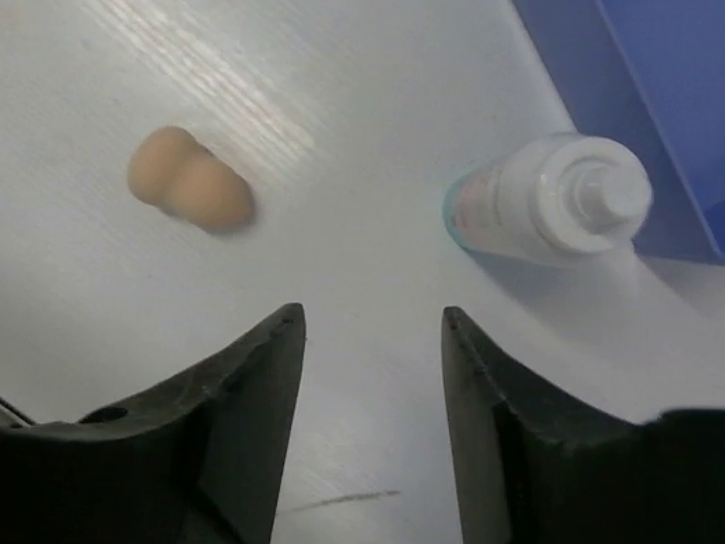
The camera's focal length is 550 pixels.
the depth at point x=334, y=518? 30.0 centimeters
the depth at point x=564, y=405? 8.0 centimeters
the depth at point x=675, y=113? 28.0 centimeters
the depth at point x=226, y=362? 10.3 centimeters
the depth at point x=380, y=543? 30.1 centimeters
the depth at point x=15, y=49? 27.9 centimeters
